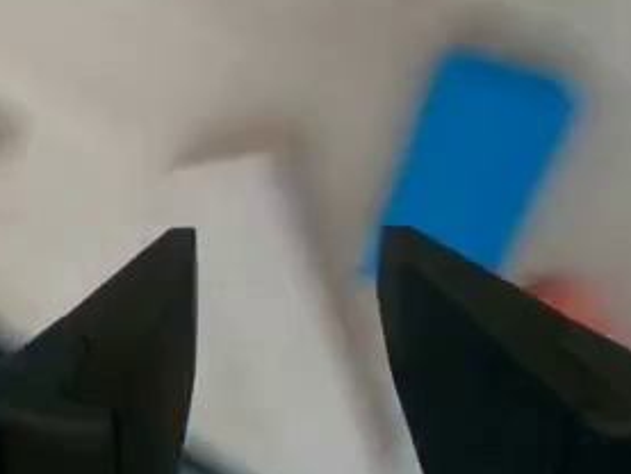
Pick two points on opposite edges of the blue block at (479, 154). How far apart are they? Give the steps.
Real span ≈ 2.9 cm
Endpoints: (413, 126), (543, 181)
Apparent span = √((543 − 413)² + (181 − 126)²) = 141 px
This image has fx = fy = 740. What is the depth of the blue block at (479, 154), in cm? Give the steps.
Depth = focal length × real span / apparent span = 740 × 2.9 / 141 = 15.2 cm
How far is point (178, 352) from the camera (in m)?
0.084
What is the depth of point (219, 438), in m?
0.257
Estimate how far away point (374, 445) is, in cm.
22.4
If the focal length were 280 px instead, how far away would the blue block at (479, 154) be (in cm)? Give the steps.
Depth = focal length × real span / apparent span = 280 × 2.9 / 141 = 5.8 cm
